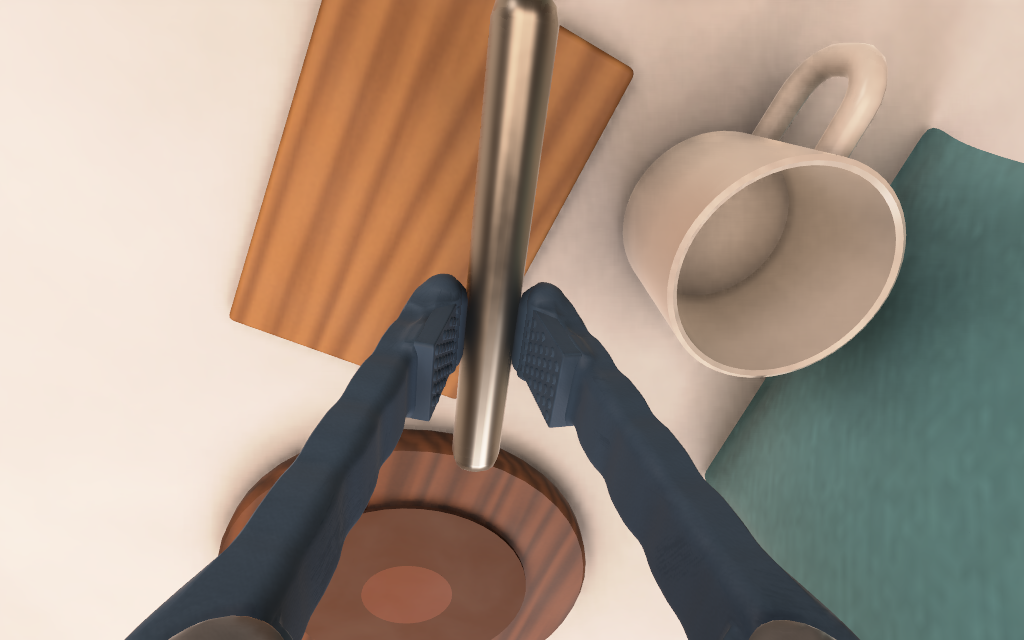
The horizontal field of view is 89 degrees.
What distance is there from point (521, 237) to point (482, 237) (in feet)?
0.038

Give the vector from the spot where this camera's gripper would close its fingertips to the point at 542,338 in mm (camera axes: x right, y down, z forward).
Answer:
(16, 5, -25)

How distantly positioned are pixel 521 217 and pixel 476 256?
18mm

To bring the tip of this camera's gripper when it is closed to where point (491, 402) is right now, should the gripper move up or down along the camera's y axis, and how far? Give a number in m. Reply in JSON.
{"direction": "down", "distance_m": 0.028}

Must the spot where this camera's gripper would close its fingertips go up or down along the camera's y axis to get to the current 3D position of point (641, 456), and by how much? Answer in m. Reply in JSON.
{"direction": "down", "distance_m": 0.028}

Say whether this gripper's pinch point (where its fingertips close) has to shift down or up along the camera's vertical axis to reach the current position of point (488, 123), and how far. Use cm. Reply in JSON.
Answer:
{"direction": "up", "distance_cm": 5.4}

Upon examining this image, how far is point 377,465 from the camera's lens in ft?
0.381

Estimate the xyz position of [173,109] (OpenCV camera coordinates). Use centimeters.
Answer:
(-13.8, -8.6, 21.1)

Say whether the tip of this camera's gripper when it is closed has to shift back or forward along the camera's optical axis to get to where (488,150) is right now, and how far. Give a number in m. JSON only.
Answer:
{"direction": "back", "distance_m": 0.034}

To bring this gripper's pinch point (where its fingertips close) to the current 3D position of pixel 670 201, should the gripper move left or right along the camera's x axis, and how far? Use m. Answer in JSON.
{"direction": "right", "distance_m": 0.068}

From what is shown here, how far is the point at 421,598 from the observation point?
328 millimetres

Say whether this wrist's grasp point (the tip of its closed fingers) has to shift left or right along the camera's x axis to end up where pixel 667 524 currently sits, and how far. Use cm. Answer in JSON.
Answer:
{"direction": "right", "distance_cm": 3.8}

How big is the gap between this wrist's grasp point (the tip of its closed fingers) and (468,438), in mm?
44

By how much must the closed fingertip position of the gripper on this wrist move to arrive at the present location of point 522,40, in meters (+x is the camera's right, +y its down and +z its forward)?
(0.010, -0.070, -0.048)

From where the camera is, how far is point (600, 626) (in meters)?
0.396

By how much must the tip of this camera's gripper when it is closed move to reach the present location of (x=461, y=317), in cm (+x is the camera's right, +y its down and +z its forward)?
(-0.8, -0.2, -1.3)

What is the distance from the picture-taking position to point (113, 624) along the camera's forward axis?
1.159 ft

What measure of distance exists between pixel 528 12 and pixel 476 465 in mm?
145

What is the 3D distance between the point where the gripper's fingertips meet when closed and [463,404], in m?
0.031

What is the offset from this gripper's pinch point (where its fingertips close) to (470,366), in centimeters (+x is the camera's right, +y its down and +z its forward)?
(-0.6, 1.5, -0.3)
